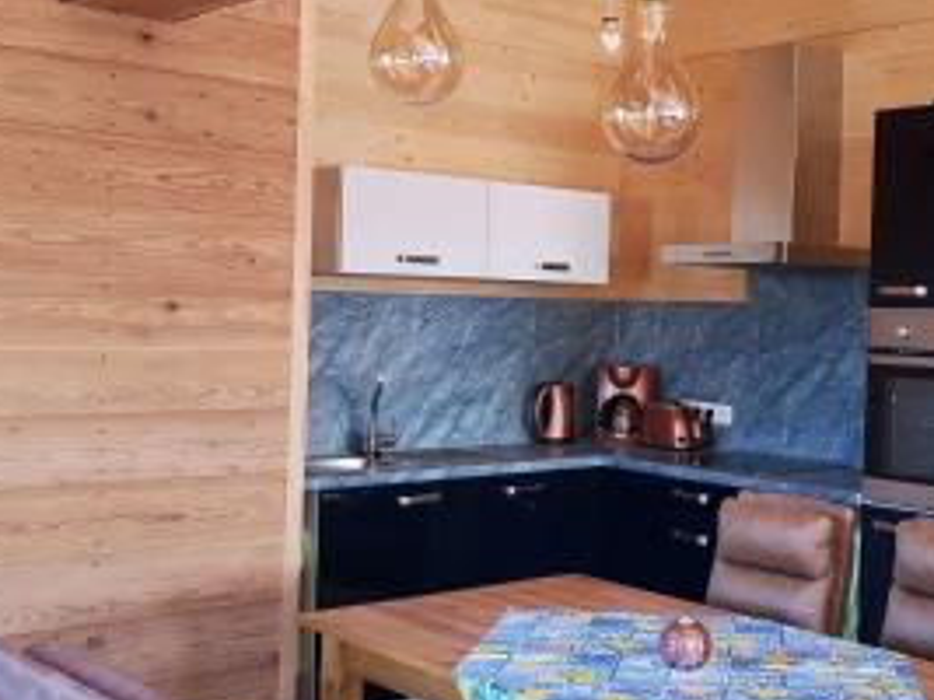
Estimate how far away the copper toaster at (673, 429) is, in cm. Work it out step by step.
Edges: (641, 427), (713, 427)
True size ≈ 27.7 cm
Size in the image = 713 - 641 = 72 px
Focal length ≈ 1440 px
Depth = focal length × true size / size in the image = 1440 × 27.7 / 72 = 554.0 cm
